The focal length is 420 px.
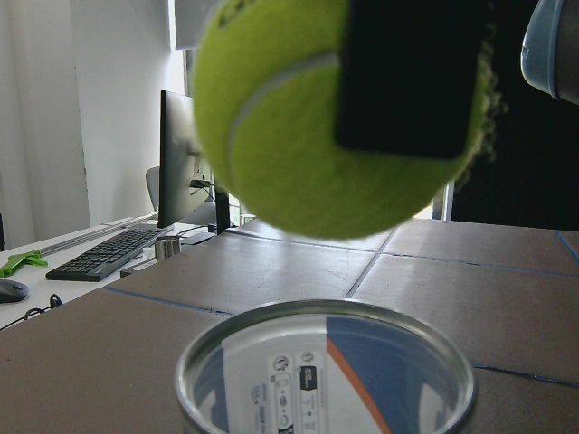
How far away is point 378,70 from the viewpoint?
0.096 meters

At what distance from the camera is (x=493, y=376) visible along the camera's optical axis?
47.3cm

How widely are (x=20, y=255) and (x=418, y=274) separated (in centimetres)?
104.8

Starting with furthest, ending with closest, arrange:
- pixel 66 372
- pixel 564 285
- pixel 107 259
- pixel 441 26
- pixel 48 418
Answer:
pixel 107 259, pixel 564 285, pixel 66 372, pixel 48 418, pixel 441 26

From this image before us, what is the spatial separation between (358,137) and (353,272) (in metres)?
0.718

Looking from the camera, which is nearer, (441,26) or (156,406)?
(441,26)

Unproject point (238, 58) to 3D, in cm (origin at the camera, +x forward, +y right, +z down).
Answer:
(11.0, -1.3, -4.2)

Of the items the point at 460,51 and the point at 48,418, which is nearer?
the point at 460,51

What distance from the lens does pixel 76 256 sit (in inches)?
47.96

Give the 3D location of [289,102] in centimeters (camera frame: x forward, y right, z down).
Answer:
(10.7, 0.0, -3.0)

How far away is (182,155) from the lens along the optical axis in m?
1.077

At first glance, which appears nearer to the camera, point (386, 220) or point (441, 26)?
point (441, 26)

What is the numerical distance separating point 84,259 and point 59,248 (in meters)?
0.194

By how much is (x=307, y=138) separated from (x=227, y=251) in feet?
2.752

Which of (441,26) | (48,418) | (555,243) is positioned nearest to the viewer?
(441,26)

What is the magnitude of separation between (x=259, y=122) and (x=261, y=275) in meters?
0.690

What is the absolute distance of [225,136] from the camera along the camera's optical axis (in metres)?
0.121

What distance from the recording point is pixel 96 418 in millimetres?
402

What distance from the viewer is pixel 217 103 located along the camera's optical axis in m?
0.117

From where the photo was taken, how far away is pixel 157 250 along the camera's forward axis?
945 millimetres

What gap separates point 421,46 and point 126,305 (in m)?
0.652

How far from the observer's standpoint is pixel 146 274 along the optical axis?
78.8 centimetres

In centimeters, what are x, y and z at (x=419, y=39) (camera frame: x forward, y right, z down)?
(9.4, 2.9, -4.0)
